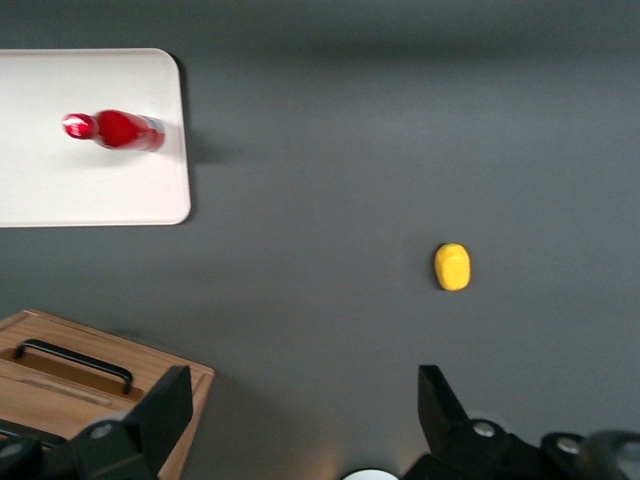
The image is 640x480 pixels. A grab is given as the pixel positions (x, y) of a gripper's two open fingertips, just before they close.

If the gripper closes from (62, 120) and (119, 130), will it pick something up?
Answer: Yes

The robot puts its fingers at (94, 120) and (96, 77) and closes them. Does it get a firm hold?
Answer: No

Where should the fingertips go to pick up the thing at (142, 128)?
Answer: [[99, 107], [100, 149]]

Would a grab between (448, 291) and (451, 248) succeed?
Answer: No

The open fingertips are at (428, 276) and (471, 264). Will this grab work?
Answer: Yes

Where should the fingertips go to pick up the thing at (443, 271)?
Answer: [[428, 280], [470, 247]]

